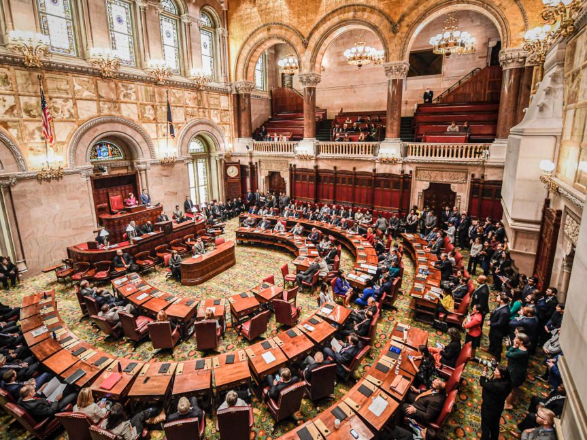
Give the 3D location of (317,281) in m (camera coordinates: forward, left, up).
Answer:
(10.25, -0.77, -1.98)

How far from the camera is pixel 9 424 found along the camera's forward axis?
5.46 m

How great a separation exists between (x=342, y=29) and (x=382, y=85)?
6.30 meters

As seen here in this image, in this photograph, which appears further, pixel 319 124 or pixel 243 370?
pixel 319 124

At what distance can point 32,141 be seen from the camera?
11.3m

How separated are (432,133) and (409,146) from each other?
1.88m

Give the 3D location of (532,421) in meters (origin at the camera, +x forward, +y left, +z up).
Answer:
(4.89, -3.55, -3.00)

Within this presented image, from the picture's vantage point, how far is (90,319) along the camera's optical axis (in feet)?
28.5

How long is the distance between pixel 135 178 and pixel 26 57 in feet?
20.9

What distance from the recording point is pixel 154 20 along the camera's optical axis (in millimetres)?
14901

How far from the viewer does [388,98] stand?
52.5ft

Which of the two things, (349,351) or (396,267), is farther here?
(396,267)

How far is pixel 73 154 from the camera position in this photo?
1248 centimetres

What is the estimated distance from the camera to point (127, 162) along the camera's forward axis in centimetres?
1523

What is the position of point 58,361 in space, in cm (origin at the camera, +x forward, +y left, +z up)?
(601, 466, -280)

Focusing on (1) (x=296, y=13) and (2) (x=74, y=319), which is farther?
(1) (x=296, y=13)

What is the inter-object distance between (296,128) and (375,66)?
6.88 meters

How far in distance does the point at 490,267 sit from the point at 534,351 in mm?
3921

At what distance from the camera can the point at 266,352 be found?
6.26 m

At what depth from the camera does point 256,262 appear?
41.9ft

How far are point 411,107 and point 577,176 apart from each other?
16561mm

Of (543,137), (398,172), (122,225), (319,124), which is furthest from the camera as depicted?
(319,124)

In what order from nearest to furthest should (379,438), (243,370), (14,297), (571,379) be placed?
(571,379), (379,438), (243,370), (14,297)
